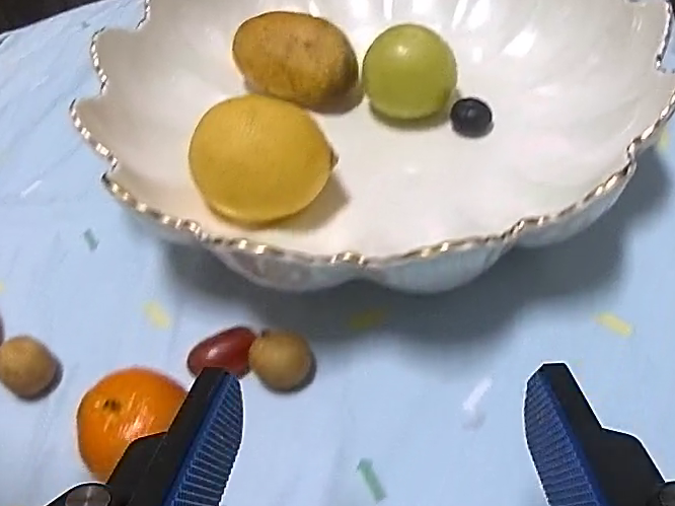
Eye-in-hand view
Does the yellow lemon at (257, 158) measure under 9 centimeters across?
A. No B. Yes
B
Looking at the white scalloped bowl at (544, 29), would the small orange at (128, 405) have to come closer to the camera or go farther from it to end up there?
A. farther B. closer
A
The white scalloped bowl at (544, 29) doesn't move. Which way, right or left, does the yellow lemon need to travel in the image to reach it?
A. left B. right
B
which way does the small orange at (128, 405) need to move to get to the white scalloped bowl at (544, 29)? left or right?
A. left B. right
B
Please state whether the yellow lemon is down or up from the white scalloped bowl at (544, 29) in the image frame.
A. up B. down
B
